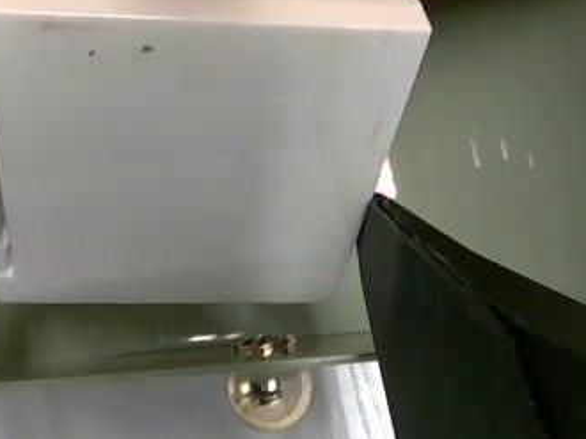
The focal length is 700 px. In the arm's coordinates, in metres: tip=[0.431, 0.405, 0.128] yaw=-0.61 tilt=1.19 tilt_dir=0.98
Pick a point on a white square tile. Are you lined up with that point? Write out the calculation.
White square tile: at (189, 139)
Going straight down, the gripper lands at: (173, 209)
Offset right in the image ≈ 0.005 m
Offset up in the image ≈ 0.006 m
Image right, in the arm's axes = (cos(yaw), sin(yaw)) = (cos(-0.61), sin(-0.61)) = (0.820, -0.573)
Image up, in the arm's axes = (-sin(yaw), cos(yaw)) = (0.573, 0.820)
Move = offset right * image right + offset up * image up = 0.005 * (0.820, -0.573) + 0.006 * (0.573, 0.820) = (0.008, 0.002) m
New position = tip + move = (0.431, 0.405) + (0.008, 0.002) = (0.439, 0.407) m
Length of the move = sqrt(0.008^2 + 0.002^2) = 0.008 m
Lined up (within 0.02 m)? 0.008 < 0.02, so yes
